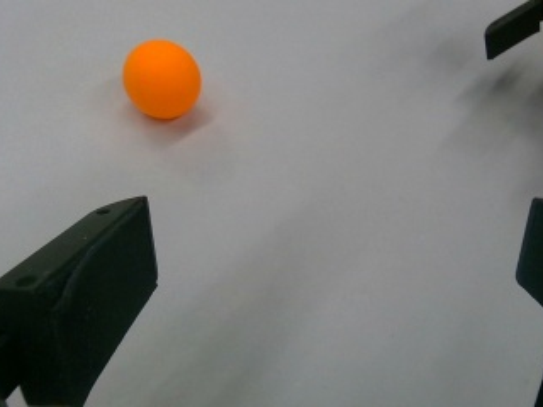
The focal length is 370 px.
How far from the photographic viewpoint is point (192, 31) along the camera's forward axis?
26.0 cm

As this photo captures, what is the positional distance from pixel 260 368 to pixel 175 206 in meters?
0.087

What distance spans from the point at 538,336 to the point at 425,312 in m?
0.063

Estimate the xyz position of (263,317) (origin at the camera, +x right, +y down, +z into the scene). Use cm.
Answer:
(-0.3, 5.1, 16.4)

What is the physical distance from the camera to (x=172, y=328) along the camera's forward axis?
0.513 feet

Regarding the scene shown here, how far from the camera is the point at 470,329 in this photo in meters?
0.174

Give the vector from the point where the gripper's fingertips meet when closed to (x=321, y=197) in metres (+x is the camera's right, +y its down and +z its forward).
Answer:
(0.010, -0.005, 0.092)

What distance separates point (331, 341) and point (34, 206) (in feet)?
0.487

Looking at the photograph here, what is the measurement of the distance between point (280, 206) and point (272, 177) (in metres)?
0.019

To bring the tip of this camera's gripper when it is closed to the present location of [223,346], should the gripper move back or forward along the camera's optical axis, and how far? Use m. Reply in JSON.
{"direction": "forward", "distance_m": 0.045}

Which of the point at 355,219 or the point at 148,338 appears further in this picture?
the point at 355,219

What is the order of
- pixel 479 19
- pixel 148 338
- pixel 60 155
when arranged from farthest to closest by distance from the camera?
pixel 479 19 → pixel 60 155 → pixel 148 338

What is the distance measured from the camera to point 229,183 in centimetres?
19.8

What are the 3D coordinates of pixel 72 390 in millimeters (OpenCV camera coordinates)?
(-33, 31, 64)

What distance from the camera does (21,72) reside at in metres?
0.217

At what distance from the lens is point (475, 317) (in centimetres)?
17.8

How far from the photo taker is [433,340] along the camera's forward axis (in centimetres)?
16.9

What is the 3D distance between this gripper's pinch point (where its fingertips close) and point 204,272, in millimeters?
83

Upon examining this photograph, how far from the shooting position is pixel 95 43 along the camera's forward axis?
9.38 inches

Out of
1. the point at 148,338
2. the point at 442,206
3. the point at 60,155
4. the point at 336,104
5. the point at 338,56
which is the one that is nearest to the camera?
the point at 148,338

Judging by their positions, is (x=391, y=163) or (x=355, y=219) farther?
(x=391, y=163)

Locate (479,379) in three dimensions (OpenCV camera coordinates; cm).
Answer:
(9.6, 8.1, 16.3)

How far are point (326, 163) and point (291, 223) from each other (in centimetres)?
4.8

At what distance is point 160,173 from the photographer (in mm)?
195

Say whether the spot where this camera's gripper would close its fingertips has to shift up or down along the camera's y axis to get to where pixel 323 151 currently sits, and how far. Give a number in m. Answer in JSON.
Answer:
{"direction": "up", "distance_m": 0.033}

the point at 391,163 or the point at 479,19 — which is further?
the point at 479,19

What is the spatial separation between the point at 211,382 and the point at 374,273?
3.57 inches
